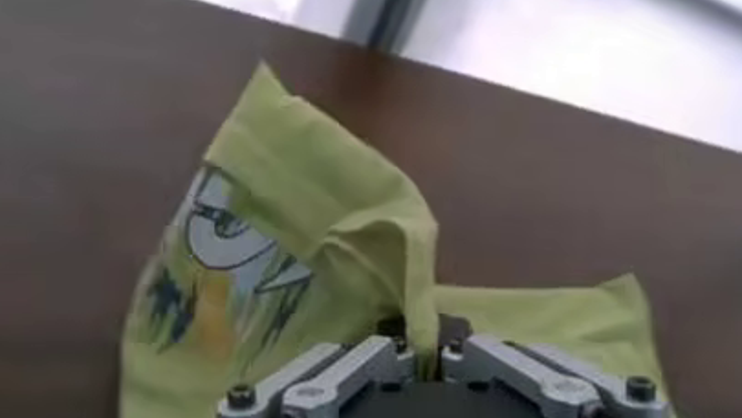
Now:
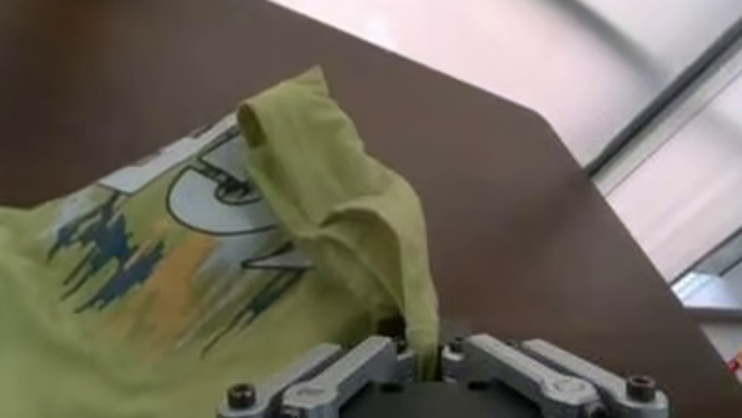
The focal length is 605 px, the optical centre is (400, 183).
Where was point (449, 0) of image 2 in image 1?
[668, 62]
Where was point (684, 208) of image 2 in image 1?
out of view
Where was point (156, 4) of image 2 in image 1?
[455, 116]
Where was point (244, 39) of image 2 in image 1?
[518, 134]
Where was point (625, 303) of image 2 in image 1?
out of view
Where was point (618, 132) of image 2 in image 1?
out of view
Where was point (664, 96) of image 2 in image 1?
out of view
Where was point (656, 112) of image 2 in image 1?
out of view
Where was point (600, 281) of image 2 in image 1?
out of view
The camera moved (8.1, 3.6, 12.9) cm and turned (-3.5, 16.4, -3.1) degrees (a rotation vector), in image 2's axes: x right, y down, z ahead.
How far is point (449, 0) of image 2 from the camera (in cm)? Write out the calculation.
In image 1: (668, 62)
Lens distortion: small
With the camera's turn undone = (668, 62) rotated by (3.5, -16.4, 3.1) degrees = (488, 43)
Disparity in y = 43 - 0 = 43 px
Pixels from centre = 43 - 183 = -140 px
Depth = (focal length * move down - pixels from centre * move ahead) / disparity = (605 * 3.6 - (-140) * 12.9) / 43 = (2178 - (-1806)) / 43 = 3984 / 43 = 92.7 cm
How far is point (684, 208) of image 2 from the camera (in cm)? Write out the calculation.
In image 1: out of view, so can't triangulate
Depth: about 173.9 cm
